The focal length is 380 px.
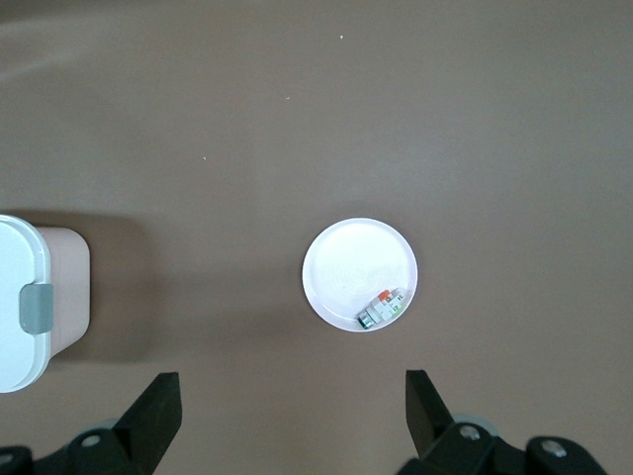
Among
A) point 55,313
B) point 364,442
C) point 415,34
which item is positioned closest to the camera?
point 55,313

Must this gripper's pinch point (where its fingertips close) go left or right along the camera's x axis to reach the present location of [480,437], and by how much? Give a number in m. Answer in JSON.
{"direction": "right", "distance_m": 0.054}

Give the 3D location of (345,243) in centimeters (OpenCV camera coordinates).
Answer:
(4.4, 0.8, 62.1)

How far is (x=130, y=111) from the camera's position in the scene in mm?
627

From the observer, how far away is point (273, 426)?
0.654 meters

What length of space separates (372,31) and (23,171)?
62.5cm

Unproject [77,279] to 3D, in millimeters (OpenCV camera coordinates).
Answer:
(-379, 64, 597)

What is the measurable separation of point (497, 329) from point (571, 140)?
325 mm

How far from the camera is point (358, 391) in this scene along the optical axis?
644 millimetres

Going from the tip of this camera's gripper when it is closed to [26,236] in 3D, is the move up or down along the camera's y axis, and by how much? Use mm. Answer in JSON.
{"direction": "up", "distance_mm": 64}

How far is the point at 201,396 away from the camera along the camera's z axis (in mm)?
655

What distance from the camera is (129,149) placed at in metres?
0.632

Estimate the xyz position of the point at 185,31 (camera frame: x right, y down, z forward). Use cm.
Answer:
(-21.6, -33.7, 61.5)

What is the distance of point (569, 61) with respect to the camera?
0.595 m

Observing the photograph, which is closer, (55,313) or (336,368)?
(55,313)

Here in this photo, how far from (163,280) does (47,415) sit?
1.064ft

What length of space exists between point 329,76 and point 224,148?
20.7 cm

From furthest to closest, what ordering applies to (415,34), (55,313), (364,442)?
(364,442)
(415,34)
(55,313)

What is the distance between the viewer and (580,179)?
60.7cm

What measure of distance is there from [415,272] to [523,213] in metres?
0.200

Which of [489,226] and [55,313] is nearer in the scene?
[55,313]

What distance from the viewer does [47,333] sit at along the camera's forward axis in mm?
509

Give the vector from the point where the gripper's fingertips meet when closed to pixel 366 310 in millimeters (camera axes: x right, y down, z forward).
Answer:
(87, 54, 450)

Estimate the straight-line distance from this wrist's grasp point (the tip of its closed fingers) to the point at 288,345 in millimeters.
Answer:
496

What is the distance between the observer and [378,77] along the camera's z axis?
23.94 inches

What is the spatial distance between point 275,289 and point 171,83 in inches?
14.88

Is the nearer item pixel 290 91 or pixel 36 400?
pixel 290 91
